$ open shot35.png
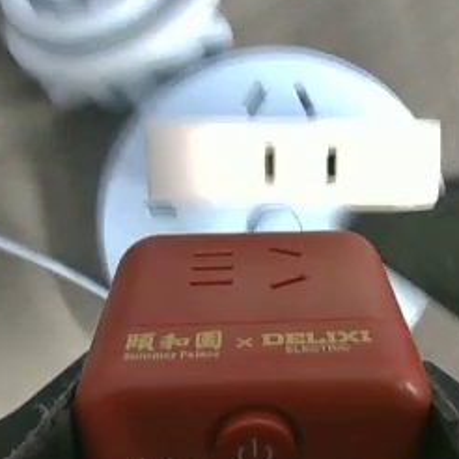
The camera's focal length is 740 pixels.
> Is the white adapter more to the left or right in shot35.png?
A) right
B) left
A)
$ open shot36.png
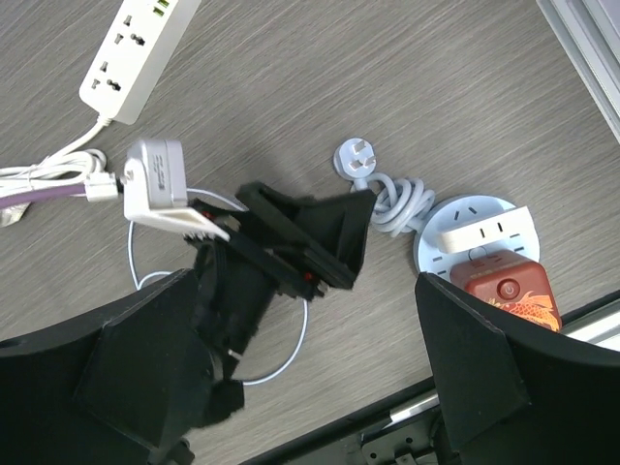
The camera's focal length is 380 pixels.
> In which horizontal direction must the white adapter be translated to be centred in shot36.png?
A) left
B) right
A)
